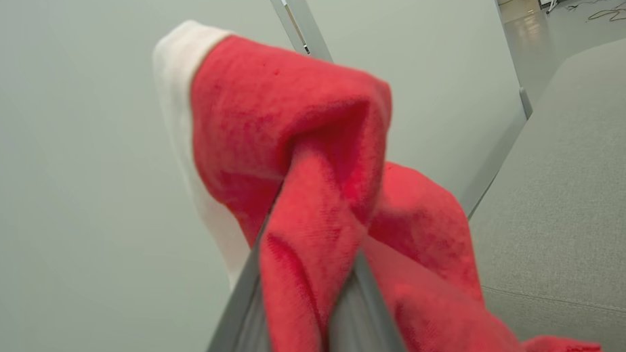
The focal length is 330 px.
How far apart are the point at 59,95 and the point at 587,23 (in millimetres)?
3497

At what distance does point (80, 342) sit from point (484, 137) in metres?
1.258

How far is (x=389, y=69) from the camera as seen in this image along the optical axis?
868 millimetres

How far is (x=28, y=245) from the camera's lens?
0.386 metres

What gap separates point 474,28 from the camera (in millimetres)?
1171

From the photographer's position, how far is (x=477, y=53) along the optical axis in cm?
117.2

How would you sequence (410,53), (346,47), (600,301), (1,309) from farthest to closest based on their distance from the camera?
(410,53)
(346,47)
(600,301)
(1,309)

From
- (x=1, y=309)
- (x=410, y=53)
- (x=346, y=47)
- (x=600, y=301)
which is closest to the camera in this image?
(x=1, y=309)

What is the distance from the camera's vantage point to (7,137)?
1.207ft

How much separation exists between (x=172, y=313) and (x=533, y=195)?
651 mm

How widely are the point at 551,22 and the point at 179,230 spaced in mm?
3970

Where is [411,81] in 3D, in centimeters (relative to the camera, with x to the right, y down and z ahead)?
(27.7, -26.6, 92.8)

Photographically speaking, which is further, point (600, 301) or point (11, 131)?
point (600, 301)

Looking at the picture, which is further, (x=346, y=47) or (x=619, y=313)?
(x=346, y=47)

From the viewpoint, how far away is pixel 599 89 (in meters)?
0.801

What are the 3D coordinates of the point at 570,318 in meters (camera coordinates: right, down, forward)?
(0.337, 0.187, 0.434)

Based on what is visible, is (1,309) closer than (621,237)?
Yes

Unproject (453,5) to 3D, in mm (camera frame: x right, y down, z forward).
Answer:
(464, -563, 1081)

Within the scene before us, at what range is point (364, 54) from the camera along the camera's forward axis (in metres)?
0.809

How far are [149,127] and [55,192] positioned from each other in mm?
152

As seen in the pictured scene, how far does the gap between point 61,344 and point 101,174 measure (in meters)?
0.232

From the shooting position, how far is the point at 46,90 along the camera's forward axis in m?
0.392

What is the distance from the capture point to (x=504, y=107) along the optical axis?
130.1 cm
